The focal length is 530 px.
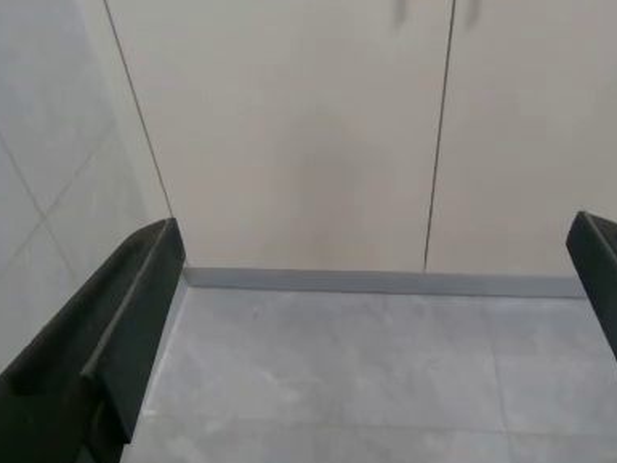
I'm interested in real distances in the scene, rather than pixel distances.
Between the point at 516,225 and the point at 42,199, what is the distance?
2.058 ft

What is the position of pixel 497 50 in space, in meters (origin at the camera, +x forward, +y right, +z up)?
(0.605, 0.220, 0.211)

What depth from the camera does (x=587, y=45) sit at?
0.59 m

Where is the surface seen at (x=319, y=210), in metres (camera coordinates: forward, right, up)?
(0.784, 0.016, 0.031)

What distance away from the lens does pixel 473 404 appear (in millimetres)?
789

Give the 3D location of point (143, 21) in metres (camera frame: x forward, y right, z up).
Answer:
(0.619, -0.189, 0.240)

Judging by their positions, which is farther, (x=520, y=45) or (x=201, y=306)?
(x=201, y=306)

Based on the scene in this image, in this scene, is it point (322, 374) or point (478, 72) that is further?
point (322, 374)

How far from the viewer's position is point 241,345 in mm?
894

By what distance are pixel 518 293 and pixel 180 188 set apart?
608 mm

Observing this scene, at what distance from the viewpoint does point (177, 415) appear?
805 mm

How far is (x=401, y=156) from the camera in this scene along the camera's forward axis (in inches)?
27.98

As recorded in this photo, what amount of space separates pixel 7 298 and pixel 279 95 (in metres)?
0.38

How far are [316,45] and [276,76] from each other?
6.3 centimetres

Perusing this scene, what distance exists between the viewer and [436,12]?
58.3 centimetres

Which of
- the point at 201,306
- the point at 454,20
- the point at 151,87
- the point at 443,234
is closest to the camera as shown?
the point at 454,20

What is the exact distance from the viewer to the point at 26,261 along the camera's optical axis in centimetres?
54.0

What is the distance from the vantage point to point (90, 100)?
64.2cm

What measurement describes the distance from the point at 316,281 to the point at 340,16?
475 mm

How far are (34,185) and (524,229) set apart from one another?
65.0 cm

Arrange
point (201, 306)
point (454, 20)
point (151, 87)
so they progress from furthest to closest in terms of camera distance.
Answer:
point (201, 306) > point (151, 87) > point (454, 20)

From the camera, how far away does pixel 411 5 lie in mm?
581

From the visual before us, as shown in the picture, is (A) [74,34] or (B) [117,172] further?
(B) [117,172]
